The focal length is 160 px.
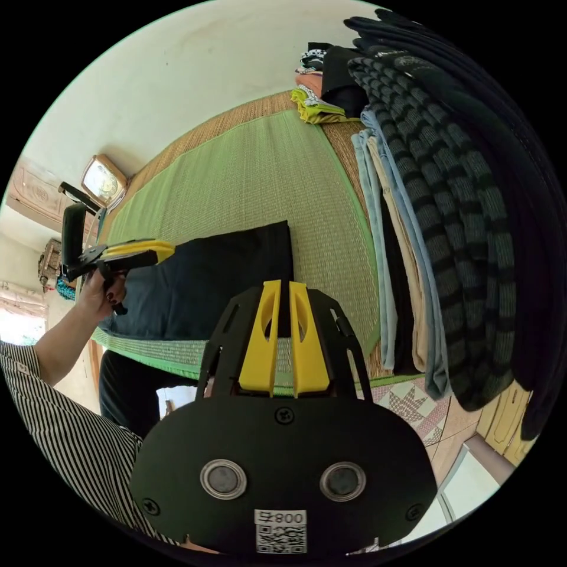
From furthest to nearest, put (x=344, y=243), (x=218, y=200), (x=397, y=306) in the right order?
(x=218, y=200) → (x=344, y=243) → (x=397, y=306)

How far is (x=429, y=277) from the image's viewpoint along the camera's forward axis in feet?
0.431

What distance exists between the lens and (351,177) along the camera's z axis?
0.289m

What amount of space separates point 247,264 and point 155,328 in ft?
0.964

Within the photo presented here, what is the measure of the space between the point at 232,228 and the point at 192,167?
399 millimetres

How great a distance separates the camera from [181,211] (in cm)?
40.3

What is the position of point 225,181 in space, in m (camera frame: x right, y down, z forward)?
(-0.163, -0.292, 0.377)

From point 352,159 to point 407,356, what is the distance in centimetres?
40.3

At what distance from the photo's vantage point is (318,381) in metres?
0.061

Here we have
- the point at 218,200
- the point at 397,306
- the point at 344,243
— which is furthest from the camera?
the point at 218,200

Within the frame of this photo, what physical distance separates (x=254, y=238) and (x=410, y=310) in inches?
10.93

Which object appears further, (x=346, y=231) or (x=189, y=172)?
(x=189, y=172)

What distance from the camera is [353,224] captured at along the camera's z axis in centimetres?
27.0

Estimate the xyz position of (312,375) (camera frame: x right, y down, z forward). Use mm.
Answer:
(11, 36, 64)

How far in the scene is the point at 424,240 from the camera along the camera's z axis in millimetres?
135

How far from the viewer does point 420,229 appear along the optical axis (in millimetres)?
139

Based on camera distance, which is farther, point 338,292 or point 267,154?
point 267,154

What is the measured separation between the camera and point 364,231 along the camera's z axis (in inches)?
10.28

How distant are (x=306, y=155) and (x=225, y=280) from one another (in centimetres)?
35.1

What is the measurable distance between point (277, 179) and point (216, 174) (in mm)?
214

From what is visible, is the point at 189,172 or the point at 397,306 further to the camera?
the point at 189,172

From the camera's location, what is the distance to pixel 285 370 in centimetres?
23.5

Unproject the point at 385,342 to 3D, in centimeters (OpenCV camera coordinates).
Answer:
(14.2, 7.7, 20.5)
